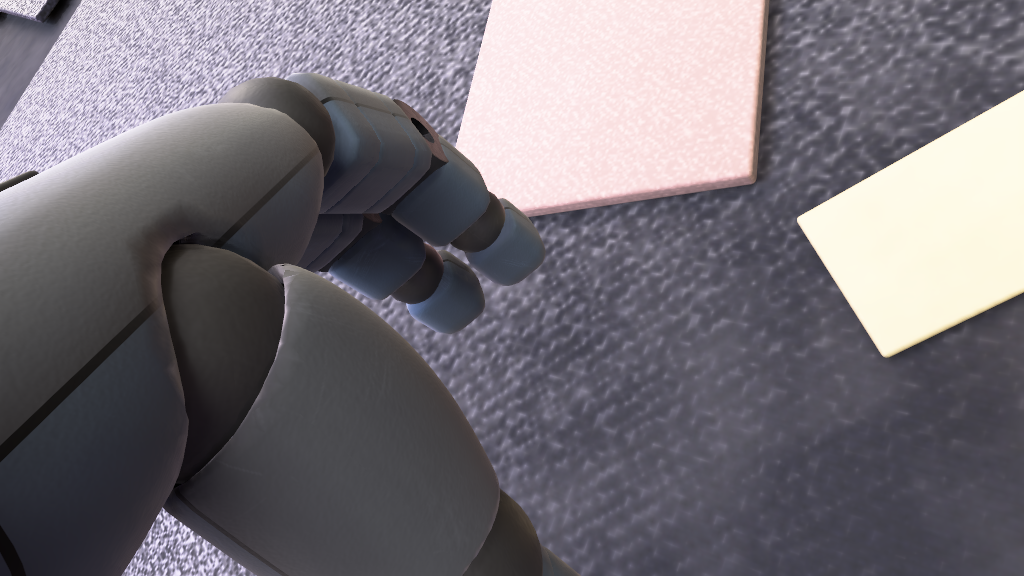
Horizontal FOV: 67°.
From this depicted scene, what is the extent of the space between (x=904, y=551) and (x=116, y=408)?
0.217m

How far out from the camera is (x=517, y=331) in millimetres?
322

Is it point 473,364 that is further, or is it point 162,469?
point 473,364

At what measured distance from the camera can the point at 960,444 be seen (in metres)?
0.217

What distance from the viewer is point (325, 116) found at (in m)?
0.117

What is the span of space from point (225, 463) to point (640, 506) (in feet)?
0.694

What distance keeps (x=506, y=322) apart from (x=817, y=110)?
0.146m

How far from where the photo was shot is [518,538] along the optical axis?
9.0 cm

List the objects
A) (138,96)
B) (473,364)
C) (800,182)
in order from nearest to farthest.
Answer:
(800,182)
(473,364)
(138,96)

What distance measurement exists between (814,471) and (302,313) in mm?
203

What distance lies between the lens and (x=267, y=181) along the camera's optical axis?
0.294ft

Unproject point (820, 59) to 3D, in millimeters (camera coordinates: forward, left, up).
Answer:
(298, -118, 87)

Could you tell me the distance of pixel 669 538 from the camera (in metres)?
0.250

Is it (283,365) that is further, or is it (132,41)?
(132,41)

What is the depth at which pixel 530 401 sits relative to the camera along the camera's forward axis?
30.3cm

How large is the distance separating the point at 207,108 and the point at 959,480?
212mm

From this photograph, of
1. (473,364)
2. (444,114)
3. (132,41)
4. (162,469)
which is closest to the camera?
(162,469)

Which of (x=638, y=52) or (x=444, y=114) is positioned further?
(x=444, y=114)

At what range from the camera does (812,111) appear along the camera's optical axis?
290 millimetres

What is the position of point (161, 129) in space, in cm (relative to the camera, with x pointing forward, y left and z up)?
(8.7, 3.9, 1.8)

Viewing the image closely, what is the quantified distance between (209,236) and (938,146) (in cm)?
24.8

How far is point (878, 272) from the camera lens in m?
0.247

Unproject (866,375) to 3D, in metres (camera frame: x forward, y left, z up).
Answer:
(0.239, -0.109, -0.027)
